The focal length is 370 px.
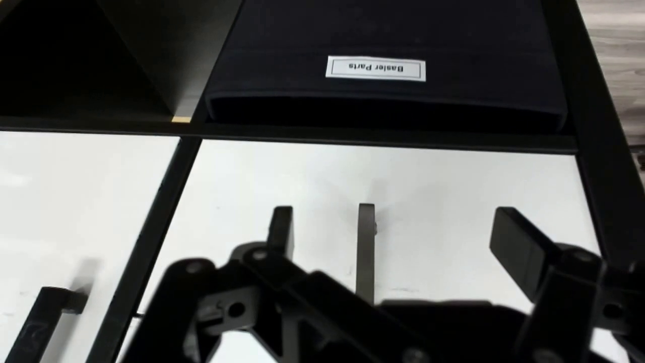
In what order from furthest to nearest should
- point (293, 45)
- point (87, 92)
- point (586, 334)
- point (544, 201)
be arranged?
point (87, 92) > point (293, 45) > point (544, 201) > point (586, 334)

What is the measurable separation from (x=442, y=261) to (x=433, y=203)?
0.156 feet

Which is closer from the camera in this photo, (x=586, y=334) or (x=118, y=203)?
(x=586, y=334)

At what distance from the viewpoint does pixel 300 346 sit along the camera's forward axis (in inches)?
3.93

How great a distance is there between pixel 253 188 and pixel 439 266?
0.161 meters

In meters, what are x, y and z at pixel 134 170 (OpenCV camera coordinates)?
(-0.176, -0.012, 0.343)

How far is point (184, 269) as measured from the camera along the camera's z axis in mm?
104

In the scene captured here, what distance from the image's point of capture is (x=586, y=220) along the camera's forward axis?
27.1 cm

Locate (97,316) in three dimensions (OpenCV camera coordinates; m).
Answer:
(-0.167, 0.098, 0.271)

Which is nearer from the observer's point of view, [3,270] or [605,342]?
[605,342]

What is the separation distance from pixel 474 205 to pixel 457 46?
0.159 metres

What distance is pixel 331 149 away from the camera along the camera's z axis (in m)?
0.328

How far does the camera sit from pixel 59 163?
36.2 cm

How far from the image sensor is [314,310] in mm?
84

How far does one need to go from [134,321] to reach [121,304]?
0.018 meters

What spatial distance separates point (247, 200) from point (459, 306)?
0.236 metres

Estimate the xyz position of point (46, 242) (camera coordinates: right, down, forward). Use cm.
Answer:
(-23.5, 5.0, 31.2)

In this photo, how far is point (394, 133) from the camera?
326mm

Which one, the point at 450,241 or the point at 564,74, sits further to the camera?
the point at 564,74

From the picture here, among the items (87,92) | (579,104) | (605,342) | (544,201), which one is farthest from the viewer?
(87,92)

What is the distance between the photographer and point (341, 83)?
332mm

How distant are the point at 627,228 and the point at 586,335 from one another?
0.238m

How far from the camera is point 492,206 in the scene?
0.285 meters
